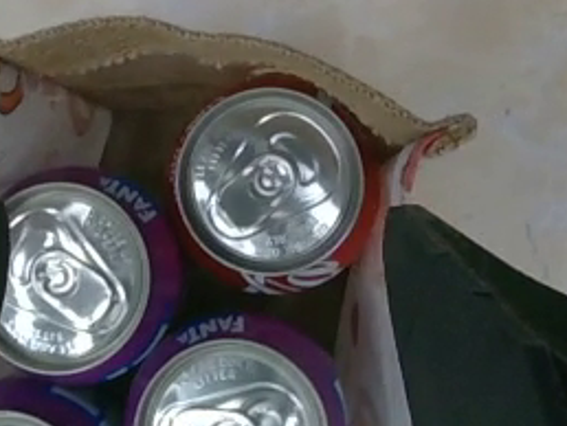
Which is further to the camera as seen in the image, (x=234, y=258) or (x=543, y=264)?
(x=543, y=264)

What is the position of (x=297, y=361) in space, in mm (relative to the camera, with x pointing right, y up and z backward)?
(3, -41, -249)

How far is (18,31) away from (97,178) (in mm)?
151

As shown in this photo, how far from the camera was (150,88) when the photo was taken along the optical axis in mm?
284

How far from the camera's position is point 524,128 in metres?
0.364

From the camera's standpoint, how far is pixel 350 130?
0.251 meters

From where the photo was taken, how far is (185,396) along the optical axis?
24.6cm

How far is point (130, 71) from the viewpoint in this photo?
248 millimetres

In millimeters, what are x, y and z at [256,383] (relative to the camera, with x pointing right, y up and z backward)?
(-8, -46, -246)

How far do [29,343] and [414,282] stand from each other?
5.94 inches

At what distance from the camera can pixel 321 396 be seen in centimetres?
25.0

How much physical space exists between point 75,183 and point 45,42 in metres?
0.047

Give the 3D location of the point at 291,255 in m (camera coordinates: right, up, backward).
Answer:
(0.002, -0.012, -0.250)

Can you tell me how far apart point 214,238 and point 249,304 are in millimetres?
58

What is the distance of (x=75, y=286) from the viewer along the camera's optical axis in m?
0.246

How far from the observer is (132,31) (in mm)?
217

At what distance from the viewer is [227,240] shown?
0.249 metres

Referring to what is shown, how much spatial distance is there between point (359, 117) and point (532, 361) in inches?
6.40

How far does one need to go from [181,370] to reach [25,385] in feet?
0.158
